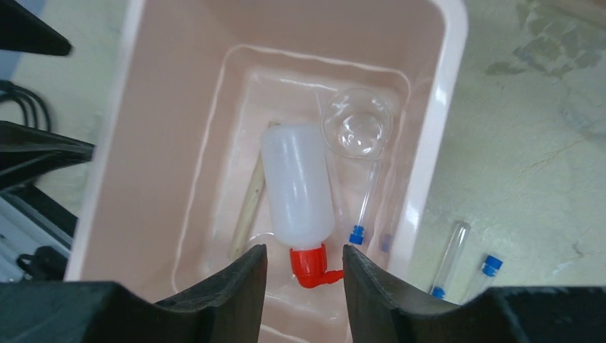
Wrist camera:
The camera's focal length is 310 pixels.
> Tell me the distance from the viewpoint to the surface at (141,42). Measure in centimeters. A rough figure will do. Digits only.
21
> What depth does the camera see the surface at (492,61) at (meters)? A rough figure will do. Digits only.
0.29
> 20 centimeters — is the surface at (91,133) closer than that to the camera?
No
